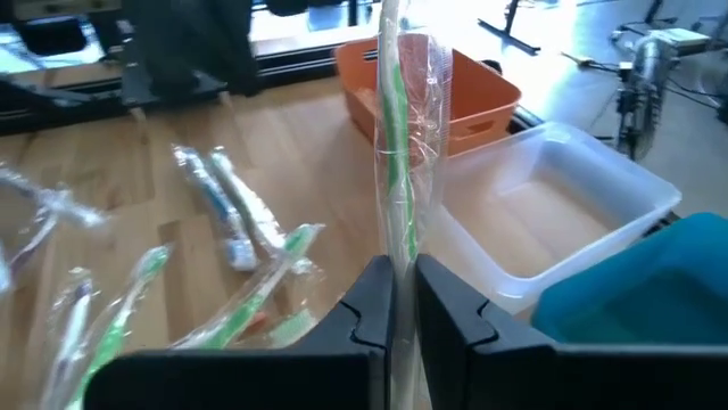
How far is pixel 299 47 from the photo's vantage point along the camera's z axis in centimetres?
58.8

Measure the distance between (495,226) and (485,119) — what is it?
0.329 ft

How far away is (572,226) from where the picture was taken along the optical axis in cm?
34.5

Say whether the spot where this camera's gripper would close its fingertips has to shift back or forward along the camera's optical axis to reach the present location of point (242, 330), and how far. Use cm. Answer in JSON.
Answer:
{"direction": "forward", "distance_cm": 14.3}

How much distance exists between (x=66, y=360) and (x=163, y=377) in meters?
0.269

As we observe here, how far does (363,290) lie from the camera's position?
0.080 m

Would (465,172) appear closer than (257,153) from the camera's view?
Yes

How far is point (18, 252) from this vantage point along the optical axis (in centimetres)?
29.3

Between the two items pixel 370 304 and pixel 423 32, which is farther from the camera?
pixel 423 32

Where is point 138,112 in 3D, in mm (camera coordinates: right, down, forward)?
(-284, -114, 447)

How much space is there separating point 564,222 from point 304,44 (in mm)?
474

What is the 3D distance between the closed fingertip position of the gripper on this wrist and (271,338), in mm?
183

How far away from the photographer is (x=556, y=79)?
2.444 metres

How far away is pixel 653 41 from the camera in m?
1.494

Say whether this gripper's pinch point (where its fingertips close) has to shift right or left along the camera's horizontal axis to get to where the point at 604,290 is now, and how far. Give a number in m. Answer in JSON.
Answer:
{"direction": "right", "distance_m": 0.160}

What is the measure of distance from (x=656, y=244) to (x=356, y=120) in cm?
32.2

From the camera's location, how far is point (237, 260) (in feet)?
0.963

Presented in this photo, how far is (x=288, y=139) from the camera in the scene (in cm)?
43.5

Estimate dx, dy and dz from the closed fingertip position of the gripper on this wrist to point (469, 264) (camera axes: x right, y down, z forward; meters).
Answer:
(0.058, 0.023, 0.150)

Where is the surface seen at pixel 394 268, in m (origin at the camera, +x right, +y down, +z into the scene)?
(0.006, 0.016, 0.096)

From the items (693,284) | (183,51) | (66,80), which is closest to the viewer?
(183,51)

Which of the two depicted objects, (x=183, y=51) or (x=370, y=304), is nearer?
(x=370, y=304)

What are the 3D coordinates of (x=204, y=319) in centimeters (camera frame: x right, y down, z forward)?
(-12.1, 8.2, 26.7)

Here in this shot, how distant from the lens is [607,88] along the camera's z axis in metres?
2.363

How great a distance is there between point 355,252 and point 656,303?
0.242 m

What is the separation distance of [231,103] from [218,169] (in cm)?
16.0

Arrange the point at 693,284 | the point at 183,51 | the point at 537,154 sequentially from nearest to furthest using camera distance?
the point at 183,51
the point at 693,284
the point at 537,154
